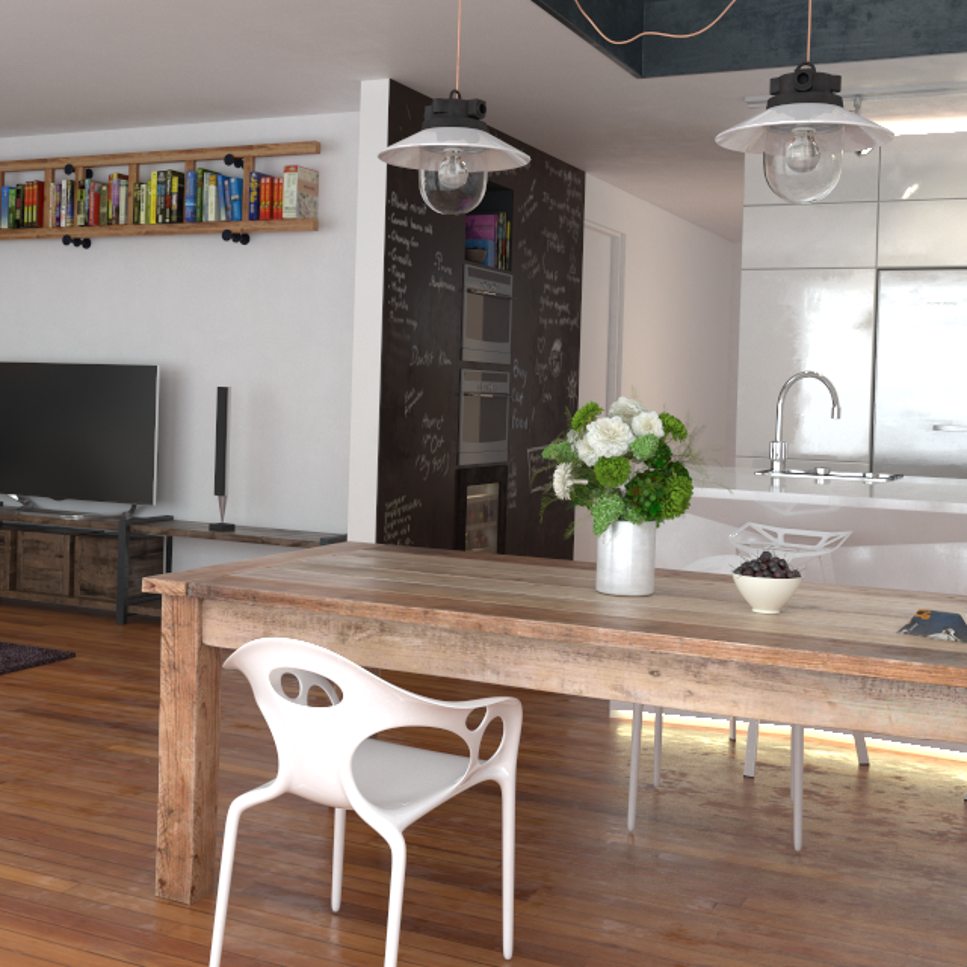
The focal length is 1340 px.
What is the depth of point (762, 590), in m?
2.79
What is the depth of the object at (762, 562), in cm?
282.8
